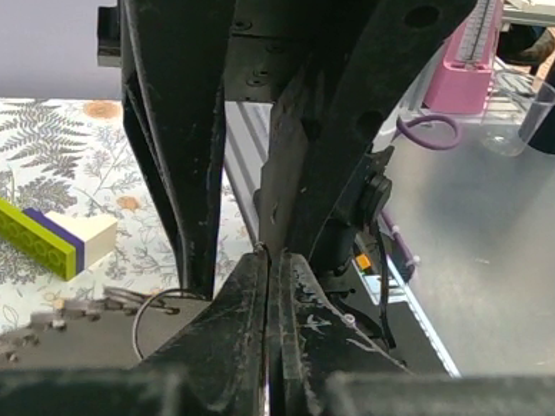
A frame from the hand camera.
What's the depth to the spot at pixel (421, 103), in millimetres? Just the number.
880

What's the depth to the spot at pixel (435, 319), in millimetres? Just the number.
558

What's the depth to the spot at pixel (311, 370), in millimetres? Just the number.
77

